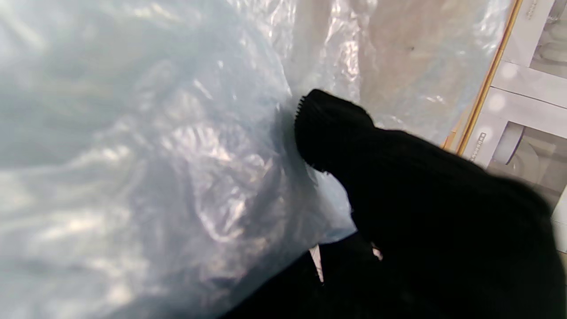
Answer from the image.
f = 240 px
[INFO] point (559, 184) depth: 37 centimeters.
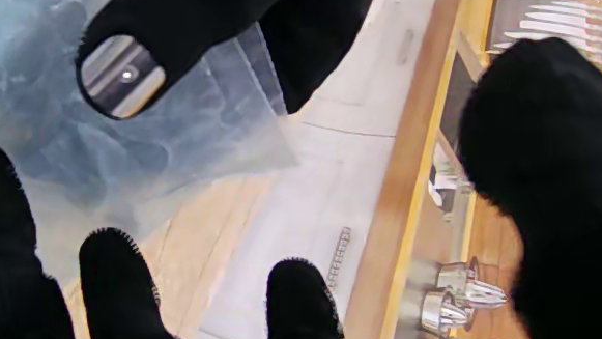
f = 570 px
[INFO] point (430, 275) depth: 55 centimeters.
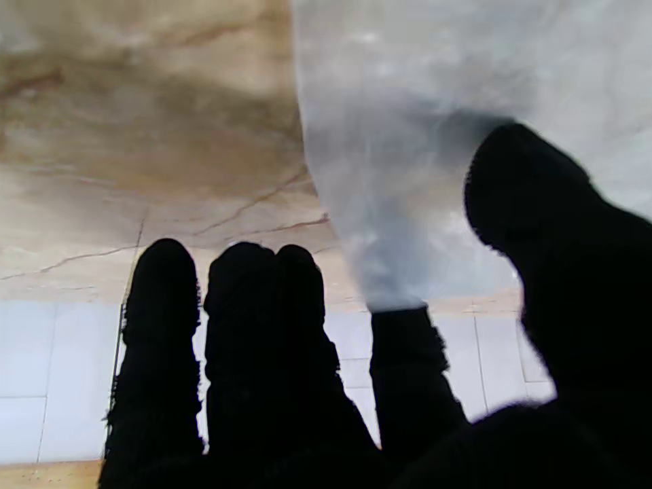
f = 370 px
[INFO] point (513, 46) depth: 7 centimeters.
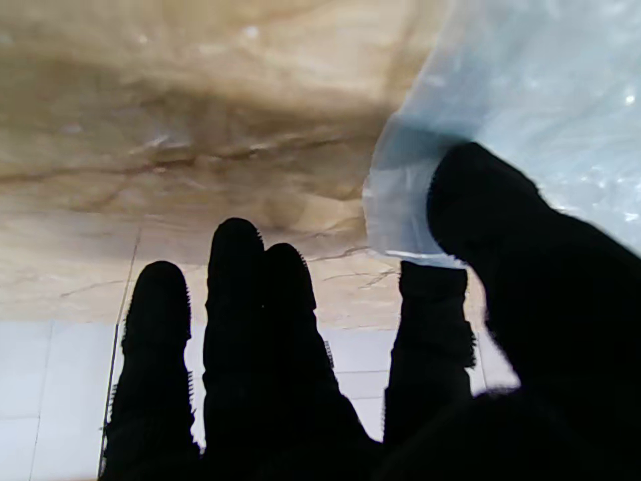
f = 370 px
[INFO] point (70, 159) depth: 9 centimeters.
